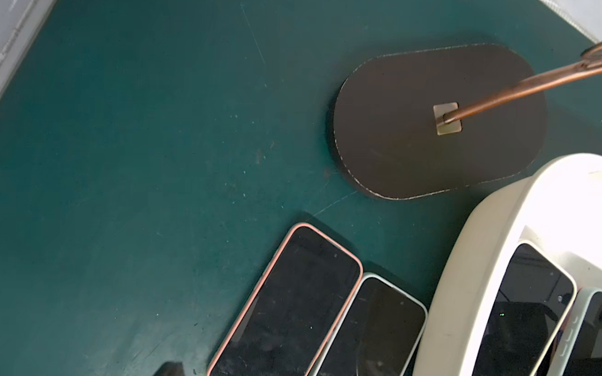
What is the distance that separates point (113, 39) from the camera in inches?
9.62

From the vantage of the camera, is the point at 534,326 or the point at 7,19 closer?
the point at 7,19

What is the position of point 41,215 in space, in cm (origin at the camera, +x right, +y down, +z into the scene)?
(-20.1, 2.0, 22.0)

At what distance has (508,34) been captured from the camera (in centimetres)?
34.3

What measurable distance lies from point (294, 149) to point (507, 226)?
169 millimetres

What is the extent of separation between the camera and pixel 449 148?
29.1 cm

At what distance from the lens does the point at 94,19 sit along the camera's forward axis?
24.2cm

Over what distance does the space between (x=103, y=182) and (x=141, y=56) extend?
4.01 inches

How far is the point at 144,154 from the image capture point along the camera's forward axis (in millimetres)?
242

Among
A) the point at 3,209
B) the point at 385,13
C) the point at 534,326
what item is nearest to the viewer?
the point at 3,209

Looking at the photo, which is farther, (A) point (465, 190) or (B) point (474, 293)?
(A) point (465, 190)

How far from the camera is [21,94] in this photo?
224 mm

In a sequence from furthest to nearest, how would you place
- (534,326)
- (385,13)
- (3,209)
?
(385,13)
(534,326)
(3,209)

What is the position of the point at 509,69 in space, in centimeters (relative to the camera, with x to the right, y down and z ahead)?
(19.7, -10.5, 31.8)

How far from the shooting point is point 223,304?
0.248 meters

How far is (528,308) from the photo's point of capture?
0.890 feet

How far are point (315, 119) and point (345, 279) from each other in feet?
0.447

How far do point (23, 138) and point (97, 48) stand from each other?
0.287 feet

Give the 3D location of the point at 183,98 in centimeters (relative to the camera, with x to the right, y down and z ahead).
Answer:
(-9.9, -6.9, 25.4)

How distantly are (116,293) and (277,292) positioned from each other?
130 millimetres

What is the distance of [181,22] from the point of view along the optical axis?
260mm

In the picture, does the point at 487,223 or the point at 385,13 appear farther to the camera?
the point at 385,13

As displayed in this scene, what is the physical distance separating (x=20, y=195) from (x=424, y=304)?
35.1 cm
